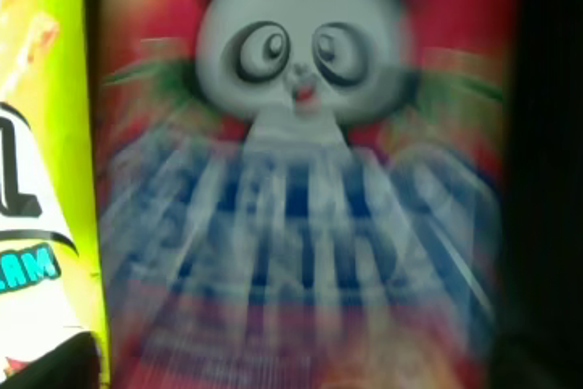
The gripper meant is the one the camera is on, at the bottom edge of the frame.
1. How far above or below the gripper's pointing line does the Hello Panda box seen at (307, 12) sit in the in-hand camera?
In the gripper's frame, the Hello Panda box seen at (307, 12) sits relative to its pointing line, up or down, at 2.4 inches up.
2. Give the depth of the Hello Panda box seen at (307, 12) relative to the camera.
Along the camera's viewing axis, the Hello Panda box seen at (307, 12) is 3.3 inches out.
